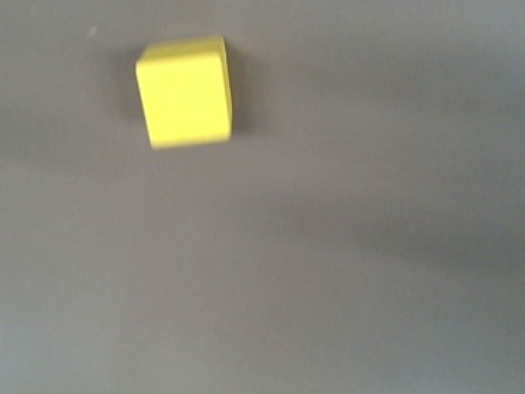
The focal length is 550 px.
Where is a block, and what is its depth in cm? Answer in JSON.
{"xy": [182, 76], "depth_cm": 31.0}
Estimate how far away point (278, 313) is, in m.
0.449
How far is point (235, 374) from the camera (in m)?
0.488
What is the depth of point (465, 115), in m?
0.353
